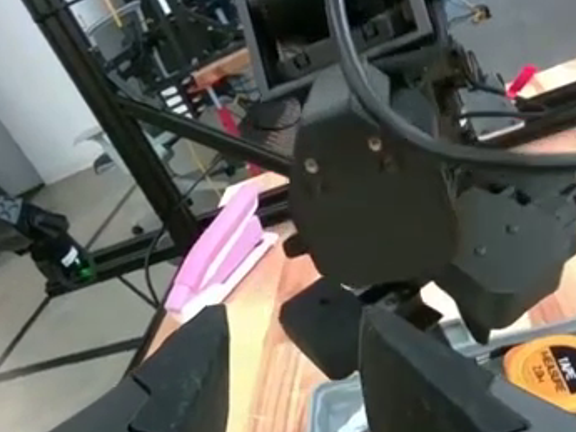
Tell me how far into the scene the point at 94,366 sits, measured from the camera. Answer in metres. Approx. 2.349 m
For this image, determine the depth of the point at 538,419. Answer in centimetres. Approx. 6.4 cm
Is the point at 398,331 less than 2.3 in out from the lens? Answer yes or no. No
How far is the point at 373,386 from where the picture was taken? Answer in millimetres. Approx. 95 mm
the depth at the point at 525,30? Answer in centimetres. Approx. 333.3 cm
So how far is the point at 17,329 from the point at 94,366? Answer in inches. Approx. 41.8 in
